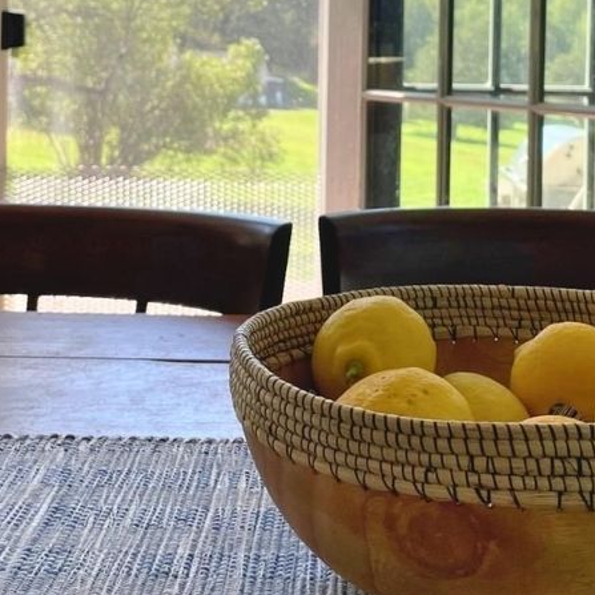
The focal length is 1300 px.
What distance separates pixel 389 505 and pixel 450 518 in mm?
25

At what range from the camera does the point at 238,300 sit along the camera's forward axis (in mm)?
1285

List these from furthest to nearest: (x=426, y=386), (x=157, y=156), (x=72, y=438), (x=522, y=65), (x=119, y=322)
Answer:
1. (x=157, y=156)
2. (x=522, y=65)
3. (x=119, y=322)
4. (x=72, y=438)
5. (x=426, y=386)

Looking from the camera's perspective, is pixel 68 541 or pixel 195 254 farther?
pixel 195 254

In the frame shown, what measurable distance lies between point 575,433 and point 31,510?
337mm

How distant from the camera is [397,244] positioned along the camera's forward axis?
1.33 meters

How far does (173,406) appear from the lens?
0.90 metres

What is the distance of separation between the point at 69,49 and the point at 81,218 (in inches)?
75.6

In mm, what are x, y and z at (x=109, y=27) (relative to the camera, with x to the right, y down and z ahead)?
(-462, -666, 3214)

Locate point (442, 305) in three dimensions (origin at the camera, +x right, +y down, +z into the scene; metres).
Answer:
(0.08, 0.00, 0.74)

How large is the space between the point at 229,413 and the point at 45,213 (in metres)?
0.57

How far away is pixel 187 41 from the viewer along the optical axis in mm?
3293

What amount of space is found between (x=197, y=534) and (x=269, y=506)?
0.05 metres

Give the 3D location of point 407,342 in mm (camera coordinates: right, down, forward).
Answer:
(54, 22, 633)

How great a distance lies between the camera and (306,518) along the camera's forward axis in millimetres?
535

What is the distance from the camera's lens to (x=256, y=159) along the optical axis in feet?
10.9

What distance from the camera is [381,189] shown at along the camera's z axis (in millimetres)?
2697

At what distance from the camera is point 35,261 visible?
1372 millimetres

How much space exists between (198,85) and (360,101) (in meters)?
0.75

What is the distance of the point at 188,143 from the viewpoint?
10.8ft

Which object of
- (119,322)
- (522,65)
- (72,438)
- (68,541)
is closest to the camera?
(68,541)

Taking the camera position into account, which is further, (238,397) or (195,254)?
(195,254)

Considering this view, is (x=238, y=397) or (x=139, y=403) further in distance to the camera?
(x=139, y=403)
